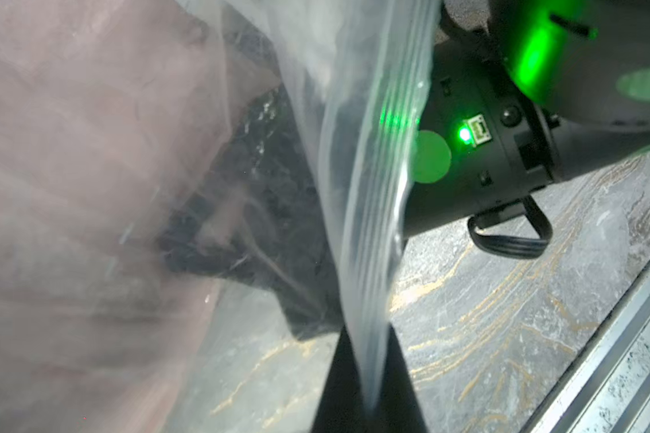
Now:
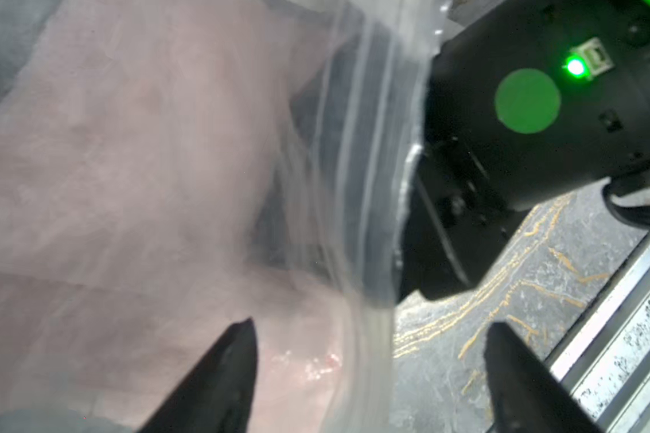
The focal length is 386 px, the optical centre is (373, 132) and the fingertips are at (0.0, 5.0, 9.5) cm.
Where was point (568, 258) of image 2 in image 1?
[563, 305]
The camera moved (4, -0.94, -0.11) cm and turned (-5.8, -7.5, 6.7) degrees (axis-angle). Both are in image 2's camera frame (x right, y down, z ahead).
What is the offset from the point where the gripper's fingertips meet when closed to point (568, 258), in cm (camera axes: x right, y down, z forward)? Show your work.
Same point in image 1: (563, 305)
Lens distortion: small
Without the rotation = (563, 305) rotated by (5.8, 7.5, -6.7) degrees = (640, 245)
Shift in x = 640 - 568 = 72 px
Pixels from centre = 640 - 373 = 267 px
Depth = (focal length × move right - pixels from centre × move ahead) / shift = (386 × 4 - 267 × (-0.11)) / 72 = (1544 - (-29.37)) / 72 = 1573.37 / 72 = 21.9 cm
Right of the camera ≈ 11.2 cm
Down from the camera ≈ 6.7 cm
Offset = (right, down, depth) - fingertips = (11.2, 6.7, 21.9) - (0.0, 5.0, 9.5) = (11.2, 1.7, 12.4) cm
Between the fingers? no
